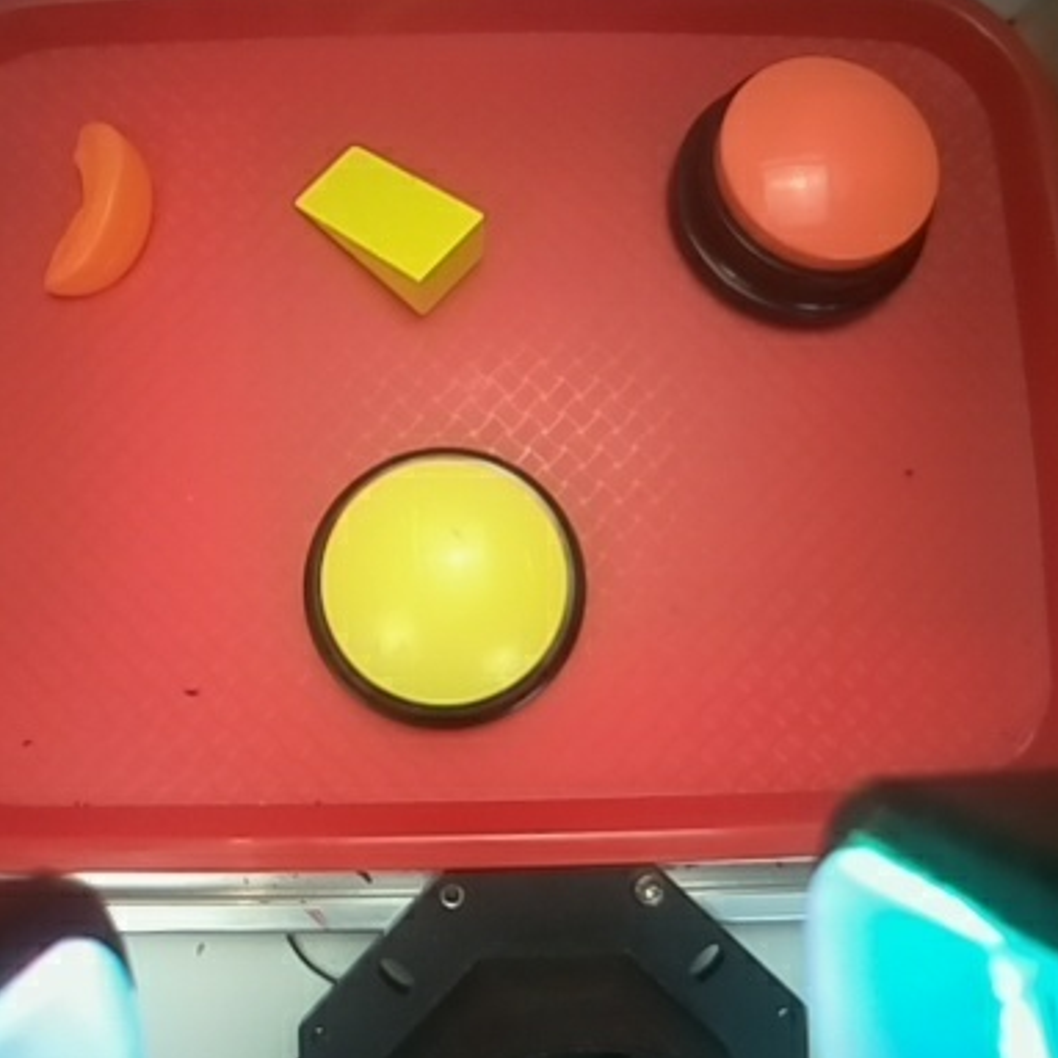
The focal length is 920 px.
Tell me the distance from the viewpoint to the orange crescent segment seen at (98, 211). Tell me briefly. -> About 28.4 centimeters.
Is the orange crescent segment seen at (98, 211) more than 1 centimeter in width? (Y/N) -> Y
What does the yellow wedge seen at (393, 222) measure across? Answer in a sentence. -> It measures about 3.3 centimeters.
What's the grasp width for the orange button seen at (824, 175)? Answer in a sentence. -> That'd be about 7.0 centimeters.
Distance, the orange crescent segment seen at (98, 211) to the yellow button seen at (443, 584)? Tell me briefly. -> approx 16.6 centimeters
Figure out the length of the orange crescent segment seen at (98, 211). Tell me briefly. -> Roughly 5.2 centimeters.
How far does the yellow wedge seen at (393, 222) lie from the point of view of this shot? Answer in a sentence. -> Its depth is about 28.1 centimeters.
